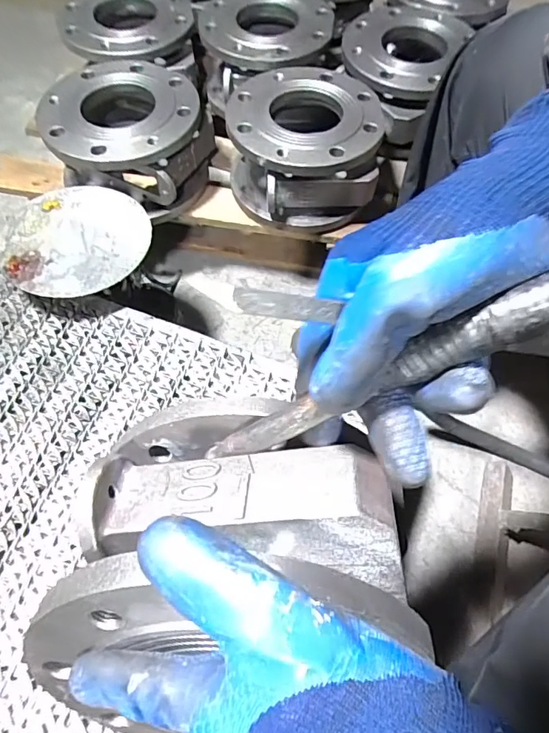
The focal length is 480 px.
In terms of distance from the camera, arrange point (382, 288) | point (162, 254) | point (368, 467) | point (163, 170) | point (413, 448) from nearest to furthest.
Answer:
point (382, 288) → point (413, 448) → point (368, 467) → point (163, 170) → point (162, 254)

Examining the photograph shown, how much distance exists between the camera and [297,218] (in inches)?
27.03

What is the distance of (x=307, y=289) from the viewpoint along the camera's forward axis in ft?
2.69

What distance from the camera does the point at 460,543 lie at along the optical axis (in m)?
0.62

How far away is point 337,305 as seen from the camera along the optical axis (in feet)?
0.68

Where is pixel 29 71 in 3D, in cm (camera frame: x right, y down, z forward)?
(-53.2, -64.1, 103.7)

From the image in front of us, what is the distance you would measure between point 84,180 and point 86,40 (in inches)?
7.85

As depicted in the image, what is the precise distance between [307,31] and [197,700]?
0.86 metres

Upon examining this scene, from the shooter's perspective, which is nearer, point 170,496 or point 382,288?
point 382,288

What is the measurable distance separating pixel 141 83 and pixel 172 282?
0.944 feet

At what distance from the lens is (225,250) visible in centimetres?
83.0

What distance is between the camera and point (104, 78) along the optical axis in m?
0.65

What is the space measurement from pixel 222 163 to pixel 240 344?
0.980 feet

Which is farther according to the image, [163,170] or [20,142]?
[20,142]

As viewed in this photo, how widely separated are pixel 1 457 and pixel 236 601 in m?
0.38

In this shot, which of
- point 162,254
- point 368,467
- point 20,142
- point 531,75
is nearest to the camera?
point 368,467

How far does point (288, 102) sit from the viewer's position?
69.5 cm

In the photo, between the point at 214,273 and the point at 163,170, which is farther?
the point at 214,273

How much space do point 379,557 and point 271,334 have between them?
22.14 inches

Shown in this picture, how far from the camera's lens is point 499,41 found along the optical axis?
36.1 centimetres

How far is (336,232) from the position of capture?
0.70m

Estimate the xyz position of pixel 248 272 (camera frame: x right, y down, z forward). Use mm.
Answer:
(-46, -164, 834)

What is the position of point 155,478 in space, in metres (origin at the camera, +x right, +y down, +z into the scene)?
(-0.064, 0.060, 0.254)
